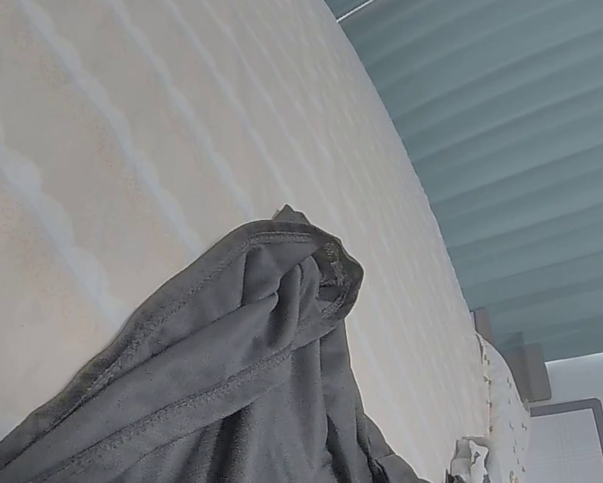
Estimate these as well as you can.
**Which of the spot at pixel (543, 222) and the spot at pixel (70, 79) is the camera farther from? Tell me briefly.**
The spot at pixel (543, 222) lies farther out.

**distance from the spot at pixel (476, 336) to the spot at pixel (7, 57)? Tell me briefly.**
They're about 59.2 inches apart.

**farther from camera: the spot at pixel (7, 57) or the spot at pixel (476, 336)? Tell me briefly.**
The spot at pixel (476, 336) is farther.

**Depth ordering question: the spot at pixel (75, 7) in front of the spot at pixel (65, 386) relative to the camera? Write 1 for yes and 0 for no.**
0

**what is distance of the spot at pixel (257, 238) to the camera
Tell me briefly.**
I'd say 10.5 inches.

